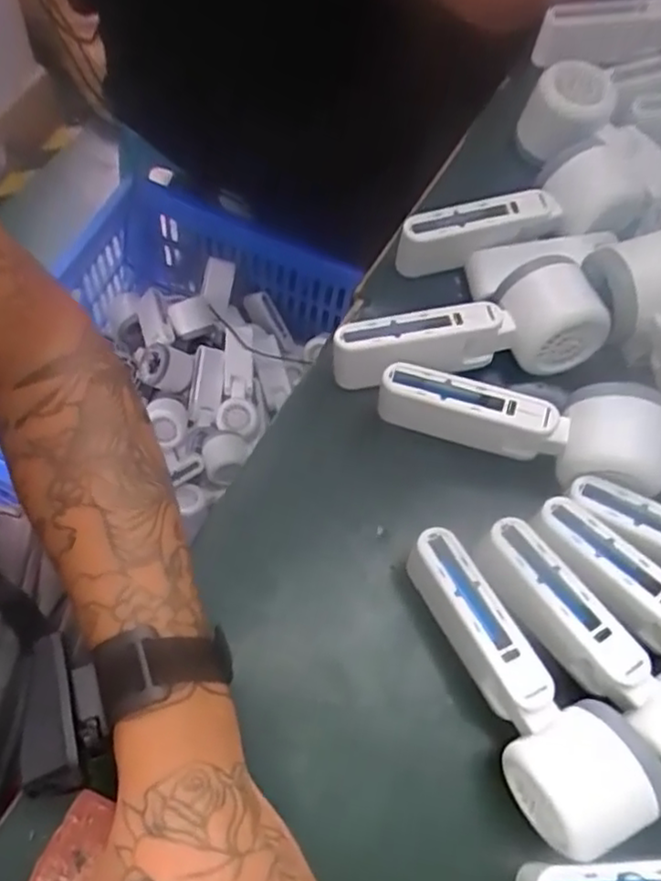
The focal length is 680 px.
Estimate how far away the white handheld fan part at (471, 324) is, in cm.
41.7
